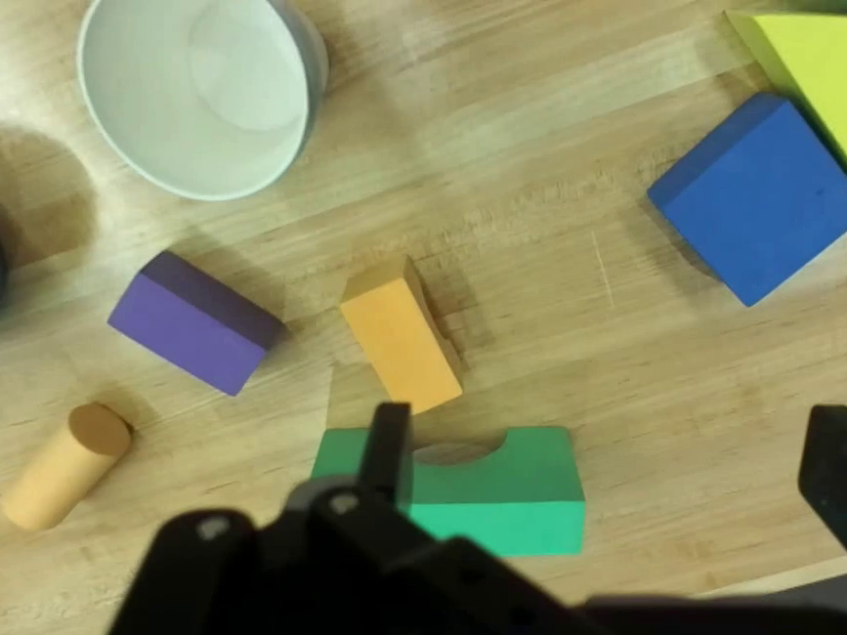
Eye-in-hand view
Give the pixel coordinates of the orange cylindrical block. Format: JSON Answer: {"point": [62, 472]}
